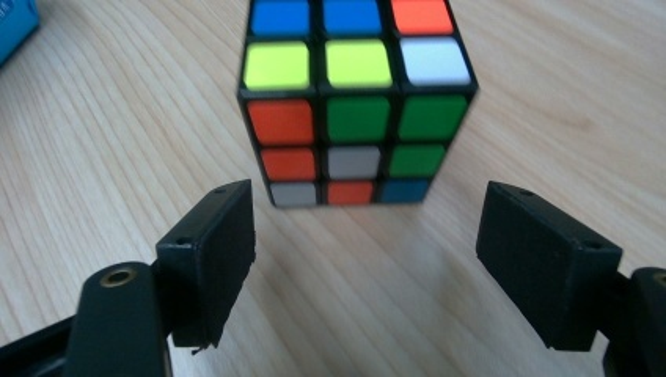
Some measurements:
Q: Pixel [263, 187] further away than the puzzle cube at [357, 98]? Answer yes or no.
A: yes
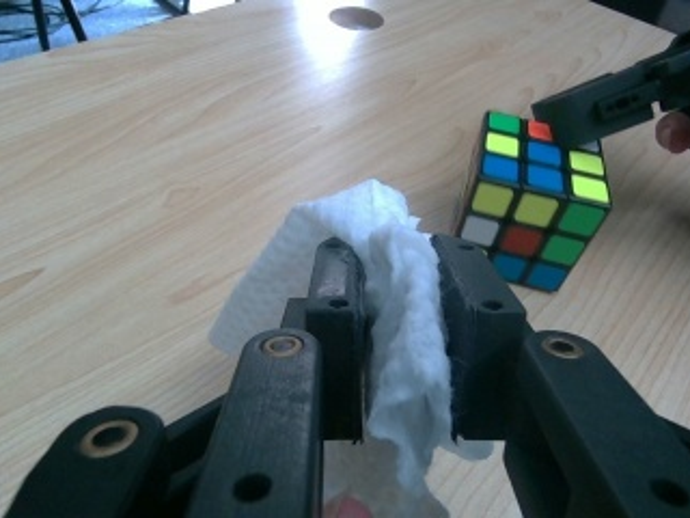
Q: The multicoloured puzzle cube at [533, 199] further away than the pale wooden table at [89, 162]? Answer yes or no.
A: no
